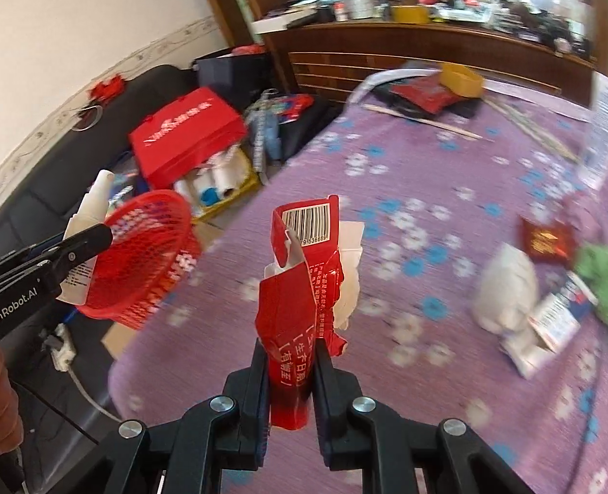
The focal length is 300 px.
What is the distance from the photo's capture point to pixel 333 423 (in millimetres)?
68

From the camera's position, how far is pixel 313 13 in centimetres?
83.6

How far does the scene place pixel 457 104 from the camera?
1.309 feet

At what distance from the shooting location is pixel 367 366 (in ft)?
0.706

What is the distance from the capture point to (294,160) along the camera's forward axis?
1.346 ft

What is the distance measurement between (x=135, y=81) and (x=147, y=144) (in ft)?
1.513

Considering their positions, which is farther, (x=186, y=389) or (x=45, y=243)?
(x=186, y=389)

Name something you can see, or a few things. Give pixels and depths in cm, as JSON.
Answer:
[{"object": "purple flowered tablecloth", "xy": [439, 225], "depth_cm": 28.4}, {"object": "white wad", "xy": [507, 293], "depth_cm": 18.1}, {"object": "torn red carton", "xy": [308, 283], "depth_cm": 10.1}, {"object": "yellow box", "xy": [463, 79], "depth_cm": 35.5}]

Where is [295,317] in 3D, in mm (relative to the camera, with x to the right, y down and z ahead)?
(-3, 22, 93)

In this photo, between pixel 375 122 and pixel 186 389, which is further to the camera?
pixel 375 122

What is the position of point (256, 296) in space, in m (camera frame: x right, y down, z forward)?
(-0.045, 0.048, 0.282)

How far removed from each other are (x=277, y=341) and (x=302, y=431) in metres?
0.151

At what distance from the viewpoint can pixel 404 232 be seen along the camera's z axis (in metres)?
0.289

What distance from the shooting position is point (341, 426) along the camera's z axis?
0.222 feet

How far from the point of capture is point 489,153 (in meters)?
0.337

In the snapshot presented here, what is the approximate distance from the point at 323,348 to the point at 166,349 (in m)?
0.224

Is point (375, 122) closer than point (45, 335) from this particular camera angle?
Yes

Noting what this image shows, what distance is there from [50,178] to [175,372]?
109.0cm
